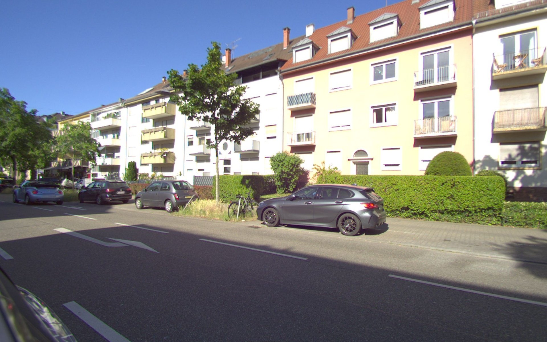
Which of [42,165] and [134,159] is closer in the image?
[134,159]

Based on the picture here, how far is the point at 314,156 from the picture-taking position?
22.5 m

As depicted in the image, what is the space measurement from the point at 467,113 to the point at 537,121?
312 centimetres

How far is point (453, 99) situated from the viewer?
17.1 metres

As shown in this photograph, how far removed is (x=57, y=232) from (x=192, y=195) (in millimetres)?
6644

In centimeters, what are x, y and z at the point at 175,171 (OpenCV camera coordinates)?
(-1093, 23, 3297)

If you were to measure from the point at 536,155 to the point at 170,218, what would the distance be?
61.3 ft

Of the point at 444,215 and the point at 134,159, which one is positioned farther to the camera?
the point at 134,159

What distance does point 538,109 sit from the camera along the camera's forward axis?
14.5m

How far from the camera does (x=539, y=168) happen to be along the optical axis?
14780 millimetres

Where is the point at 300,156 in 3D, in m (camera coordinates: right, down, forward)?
(2.58, -1.07, 23.38)

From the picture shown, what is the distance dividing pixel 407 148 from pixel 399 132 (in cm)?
113

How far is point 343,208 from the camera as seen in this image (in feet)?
26.6

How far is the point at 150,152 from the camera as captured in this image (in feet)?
118

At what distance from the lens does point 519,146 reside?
15.4 meters

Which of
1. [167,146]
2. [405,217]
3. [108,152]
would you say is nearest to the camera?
[405,217]

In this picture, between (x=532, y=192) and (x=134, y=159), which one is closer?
(x=532, y=192)

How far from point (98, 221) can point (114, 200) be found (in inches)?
279

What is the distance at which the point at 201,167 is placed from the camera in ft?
100

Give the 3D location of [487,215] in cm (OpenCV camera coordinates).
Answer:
(770, 157, 1004)

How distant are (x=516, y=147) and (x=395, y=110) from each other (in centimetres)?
678

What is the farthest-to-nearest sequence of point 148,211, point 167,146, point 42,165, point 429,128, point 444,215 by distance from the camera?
point 42,165 → point 167,146 → point 429,128 → point 148,211 → point 444,215

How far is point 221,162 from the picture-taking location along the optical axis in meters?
28.7
